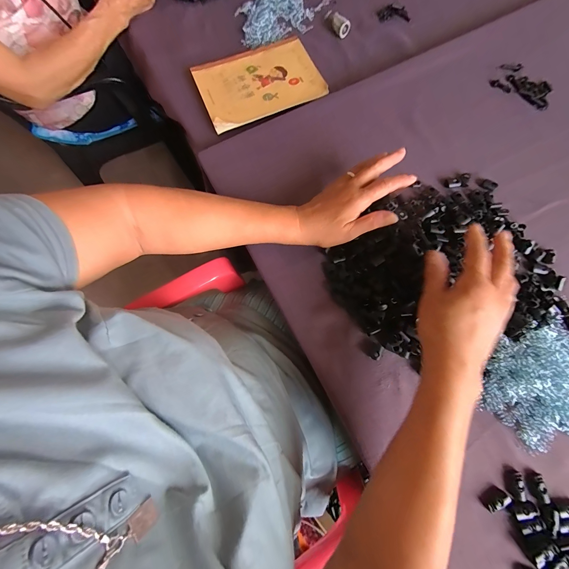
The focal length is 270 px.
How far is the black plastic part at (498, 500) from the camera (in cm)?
31.3
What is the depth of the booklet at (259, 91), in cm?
48.6
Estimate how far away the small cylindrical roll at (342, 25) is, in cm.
52.2
